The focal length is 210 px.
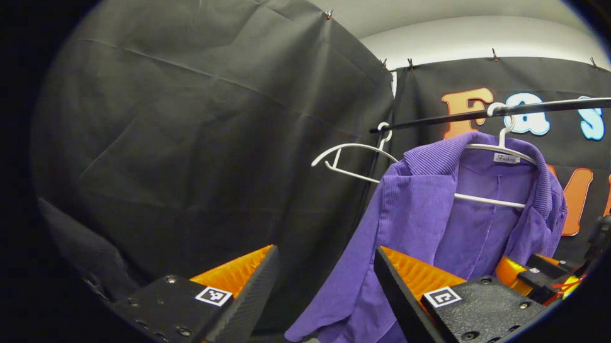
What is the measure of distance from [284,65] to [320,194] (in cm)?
57.1

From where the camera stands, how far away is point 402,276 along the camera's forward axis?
0.097 meters

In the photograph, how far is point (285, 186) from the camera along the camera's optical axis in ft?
2.230

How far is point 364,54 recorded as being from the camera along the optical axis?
924 mm

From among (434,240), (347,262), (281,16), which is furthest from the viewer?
(281,16)

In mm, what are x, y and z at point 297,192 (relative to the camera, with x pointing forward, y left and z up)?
(716, 29, -85)

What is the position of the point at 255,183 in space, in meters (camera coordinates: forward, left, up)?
(0.609, 0.155, -0.043)

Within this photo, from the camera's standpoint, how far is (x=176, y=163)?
452mm

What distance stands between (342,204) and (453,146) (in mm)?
687

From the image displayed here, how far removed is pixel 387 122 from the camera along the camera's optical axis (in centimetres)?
109.9

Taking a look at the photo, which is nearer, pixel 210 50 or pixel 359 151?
pixel 210 50

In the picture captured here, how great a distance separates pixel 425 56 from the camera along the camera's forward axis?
4.957ft

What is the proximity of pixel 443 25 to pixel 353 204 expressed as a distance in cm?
238.4

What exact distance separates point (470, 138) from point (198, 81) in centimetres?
63.6

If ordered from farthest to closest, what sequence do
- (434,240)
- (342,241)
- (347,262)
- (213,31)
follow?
(342,241) > (213,31) > (347,262) > (434,240)

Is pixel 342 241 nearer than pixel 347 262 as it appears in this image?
No

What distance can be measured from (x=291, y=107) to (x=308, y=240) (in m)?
0.576

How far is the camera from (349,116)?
0.867m

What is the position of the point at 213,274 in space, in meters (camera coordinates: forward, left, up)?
(0.101, 0.059, -0.074)

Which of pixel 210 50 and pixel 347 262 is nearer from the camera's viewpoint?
pixel 347 262

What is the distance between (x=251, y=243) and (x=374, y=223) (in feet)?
1.534

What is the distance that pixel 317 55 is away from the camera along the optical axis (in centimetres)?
70.8

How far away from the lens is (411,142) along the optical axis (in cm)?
98.4
